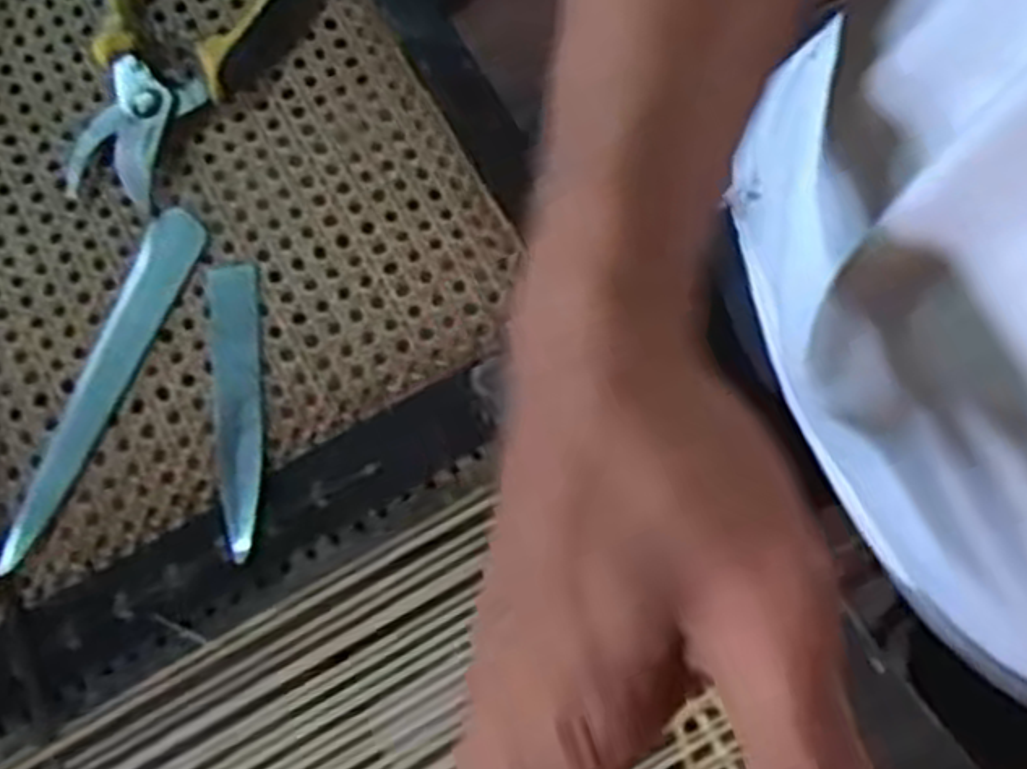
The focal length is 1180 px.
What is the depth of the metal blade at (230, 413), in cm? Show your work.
Opposite edges: (227, 263), (250, 555)
Real size ≈ 13.9 cm
Size in pixels = √((250 - 227)² + (555 - 263)²) = 293 px
Depth = focal length · real size / size in pixels = 1180 · 13.9 / 293 = 56.0 cm
